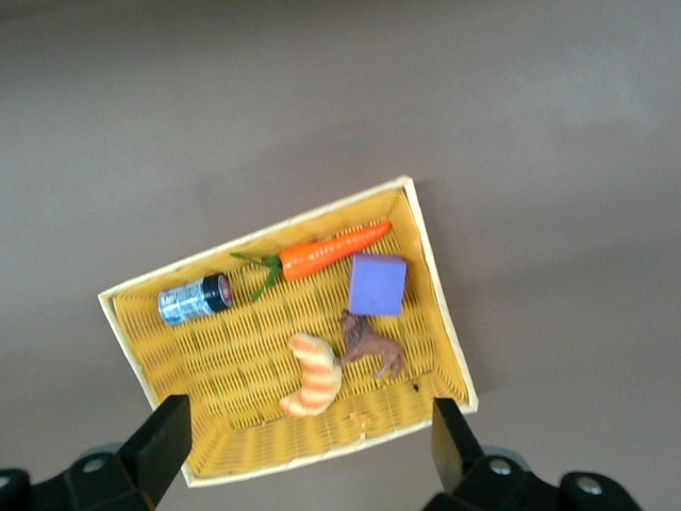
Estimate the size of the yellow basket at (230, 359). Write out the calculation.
Physical size ≈ 38.3 cm
Edges: (149, 402), (442, 292)
Size in the image = √((442 - 149)² + (402 - 292)²) = 313 px
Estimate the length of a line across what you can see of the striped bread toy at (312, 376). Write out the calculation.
Physical size ≈ 10.3 cm
Edges: (306, 415), (318, 339)
Size in the image = √((318 - 306)² + (415 - 339)²) = 77 px
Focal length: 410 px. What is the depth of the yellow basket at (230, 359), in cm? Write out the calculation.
Distance = focal length · physical size / size in the image = 410 · 38.3 / 313 = 50.2 cm
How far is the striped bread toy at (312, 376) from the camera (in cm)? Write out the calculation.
Distance = focal length · physical size / size in the image = 410 · 10.3 / 77 = 54.8 cm
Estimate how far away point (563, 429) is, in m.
0.557
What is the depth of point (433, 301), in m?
0.476
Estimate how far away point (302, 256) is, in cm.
49.2
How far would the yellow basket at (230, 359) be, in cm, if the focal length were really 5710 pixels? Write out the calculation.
Distance = focal length · physical size / size in the image = 5710 · 38.3 / 313 = 698.7 cm
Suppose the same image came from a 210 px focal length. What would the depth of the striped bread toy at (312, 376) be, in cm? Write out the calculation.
Distance = focal length · physical size / size in the image = 210 · 10.3 / 77 = 28.1 cm
